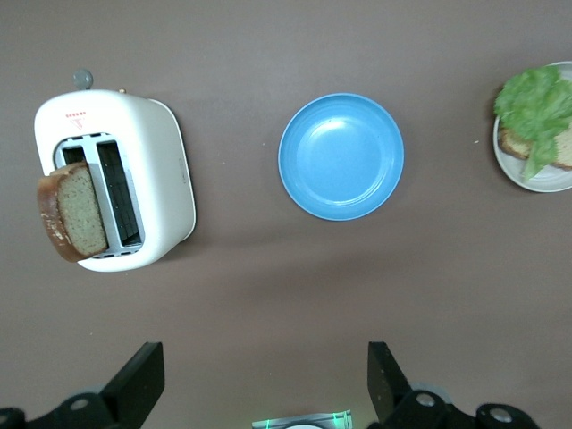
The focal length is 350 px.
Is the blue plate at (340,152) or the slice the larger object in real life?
blue plate
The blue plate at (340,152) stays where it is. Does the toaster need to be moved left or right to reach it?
right
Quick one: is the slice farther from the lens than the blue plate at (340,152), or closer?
closer
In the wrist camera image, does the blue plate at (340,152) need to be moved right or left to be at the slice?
left
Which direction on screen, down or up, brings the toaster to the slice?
down
